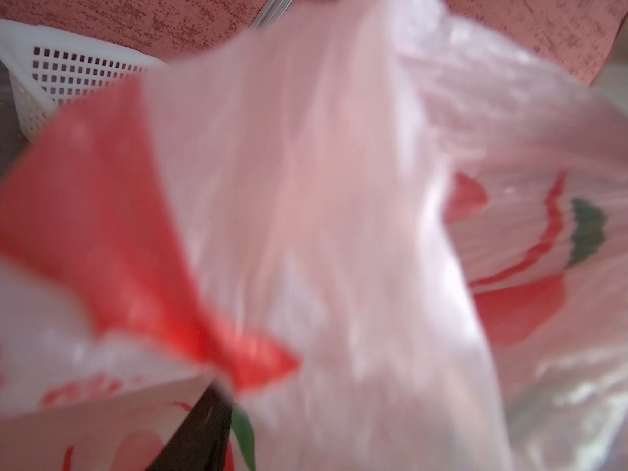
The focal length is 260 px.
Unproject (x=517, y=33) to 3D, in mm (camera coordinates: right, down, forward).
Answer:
(401, -374, 551)

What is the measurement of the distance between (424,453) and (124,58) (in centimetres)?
52.7

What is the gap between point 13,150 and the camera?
28.0 centimetres

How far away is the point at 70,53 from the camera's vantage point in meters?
0.30

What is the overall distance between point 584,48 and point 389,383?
72.8 cm

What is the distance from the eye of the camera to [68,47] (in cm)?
29.3

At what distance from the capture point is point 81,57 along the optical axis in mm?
314

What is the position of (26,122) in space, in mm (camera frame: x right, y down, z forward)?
(-326, -120, 275)

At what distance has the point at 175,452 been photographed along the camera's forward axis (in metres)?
0.06

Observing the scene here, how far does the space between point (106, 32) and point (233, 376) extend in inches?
22.98

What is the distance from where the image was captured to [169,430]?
13.2cm

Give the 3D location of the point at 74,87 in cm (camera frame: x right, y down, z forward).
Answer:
(-31.8, -18.3, 32.6)

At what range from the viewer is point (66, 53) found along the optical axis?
297mm

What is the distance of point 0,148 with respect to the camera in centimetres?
27.2

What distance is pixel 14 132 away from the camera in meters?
0.29

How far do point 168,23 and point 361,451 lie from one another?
680mm

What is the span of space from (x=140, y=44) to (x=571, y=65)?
2.727 ft
